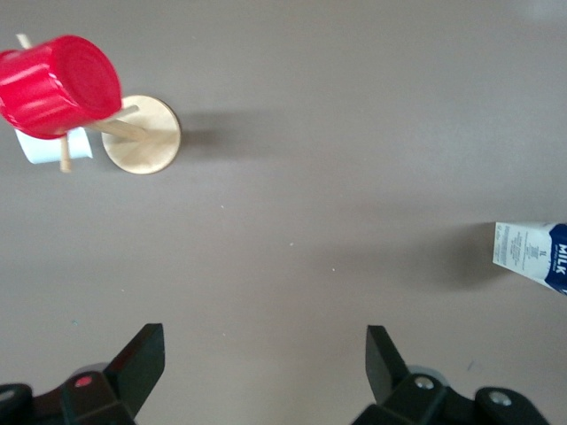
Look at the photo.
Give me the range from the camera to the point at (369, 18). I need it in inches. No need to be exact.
Maybe 21in.

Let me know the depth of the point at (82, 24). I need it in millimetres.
Roughly 542mm from the viewpoint.

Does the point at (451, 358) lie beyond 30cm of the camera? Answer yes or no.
Yes

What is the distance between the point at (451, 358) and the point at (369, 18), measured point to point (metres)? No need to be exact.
The distance is about 0.59m.

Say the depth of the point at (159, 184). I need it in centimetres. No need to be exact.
The camera is 57cm from the point at (159, 184).

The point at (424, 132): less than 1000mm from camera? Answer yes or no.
Yes

